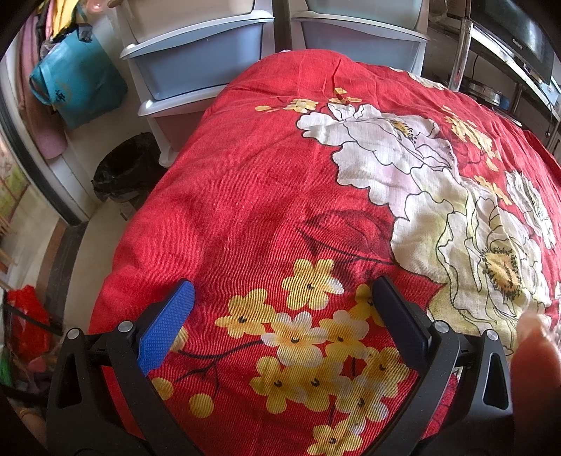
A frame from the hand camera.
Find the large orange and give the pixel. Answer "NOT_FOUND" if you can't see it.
NOT_FOUND
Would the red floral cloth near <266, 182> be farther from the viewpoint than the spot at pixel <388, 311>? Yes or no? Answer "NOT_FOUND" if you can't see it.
Yes.
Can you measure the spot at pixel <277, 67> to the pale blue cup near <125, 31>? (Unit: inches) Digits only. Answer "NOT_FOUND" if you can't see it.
NOT_FOUND
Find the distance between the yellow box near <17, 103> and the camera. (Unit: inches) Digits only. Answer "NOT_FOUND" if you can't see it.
NOT_FOUND
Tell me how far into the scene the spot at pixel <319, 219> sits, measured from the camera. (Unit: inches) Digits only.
3.8
